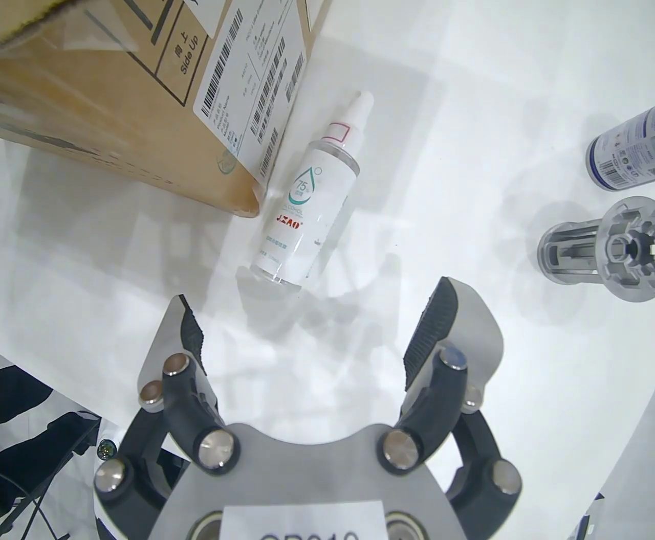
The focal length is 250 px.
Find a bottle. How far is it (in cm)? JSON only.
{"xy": [303, 204], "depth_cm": 16.0}
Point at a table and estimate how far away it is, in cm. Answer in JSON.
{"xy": [460, 77], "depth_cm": 18.3}
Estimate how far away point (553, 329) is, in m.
0.180
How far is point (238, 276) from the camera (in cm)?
20.5
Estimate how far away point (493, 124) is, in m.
0.183
